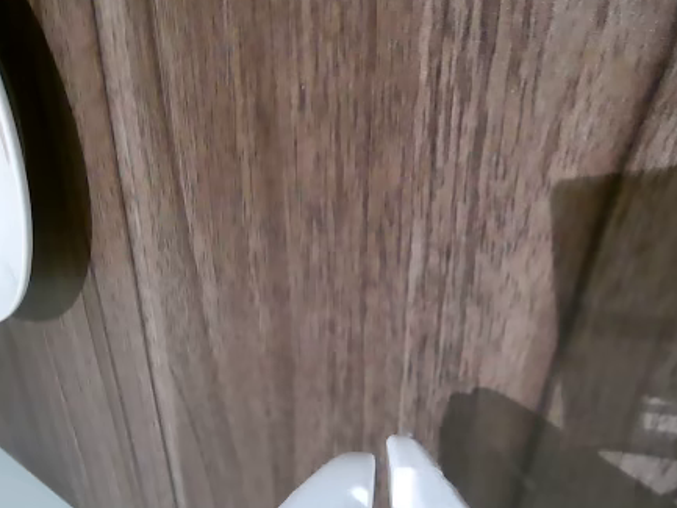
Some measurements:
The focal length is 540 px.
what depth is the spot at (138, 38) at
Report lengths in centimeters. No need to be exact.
15

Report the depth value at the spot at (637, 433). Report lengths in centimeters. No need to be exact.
11

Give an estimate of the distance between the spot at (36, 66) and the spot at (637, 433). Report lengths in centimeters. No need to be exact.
21

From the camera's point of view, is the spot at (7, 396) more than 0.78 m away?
nope

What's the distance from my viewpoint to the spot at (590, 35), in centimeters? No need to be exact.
9

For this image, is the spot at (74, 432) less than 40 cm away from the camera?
yep

